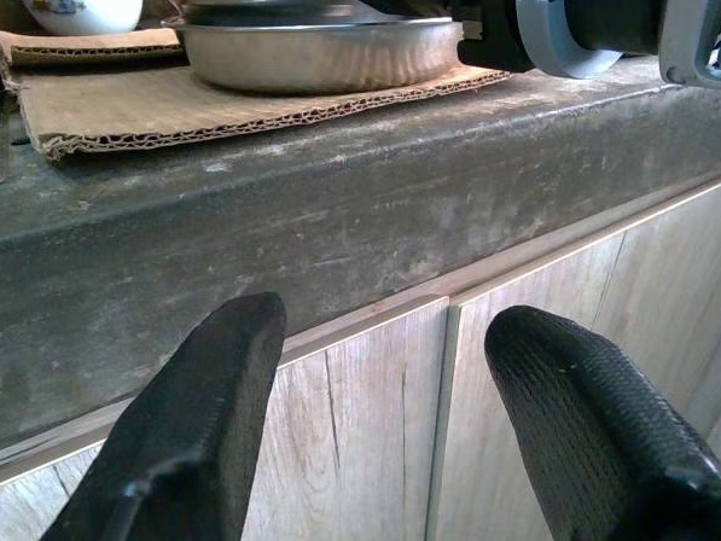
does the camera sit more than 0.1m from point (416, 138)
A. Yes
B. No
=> A
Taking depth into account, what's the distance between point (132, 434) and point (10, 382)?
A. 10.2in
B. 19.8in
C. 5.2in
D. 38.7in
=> C
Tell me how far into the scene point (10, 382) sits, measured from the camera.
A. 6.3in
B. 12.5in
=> A
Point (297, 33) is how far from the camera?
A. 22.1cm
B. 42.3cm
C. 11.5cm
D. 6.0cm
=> A
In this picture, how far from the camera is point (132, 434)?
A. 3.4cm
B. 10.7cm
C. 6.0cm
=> C
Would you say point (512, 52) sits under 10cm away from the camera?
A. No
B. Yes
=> A
